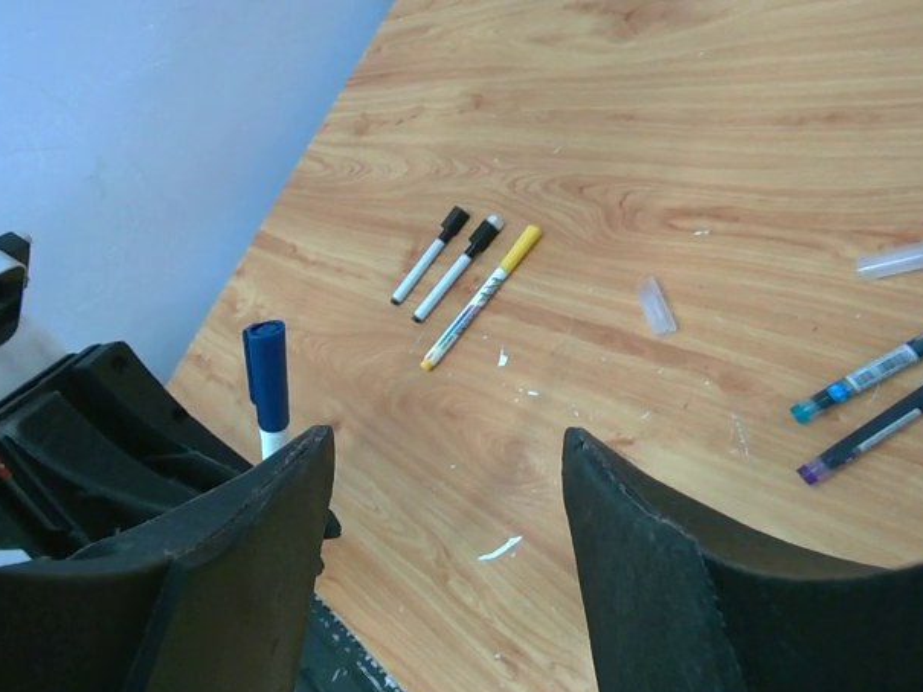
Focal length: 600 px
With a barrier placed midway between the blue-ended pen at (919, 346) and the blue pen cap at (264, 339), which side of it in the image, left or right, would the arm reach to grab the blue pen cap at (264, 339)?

left

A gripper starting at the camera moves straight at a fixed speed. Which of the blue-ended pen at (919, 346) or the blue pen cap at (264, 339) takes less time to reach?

the blue pen cap

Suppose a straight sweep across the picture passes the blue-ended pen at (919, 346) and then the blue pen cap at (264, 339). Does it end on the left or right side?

left

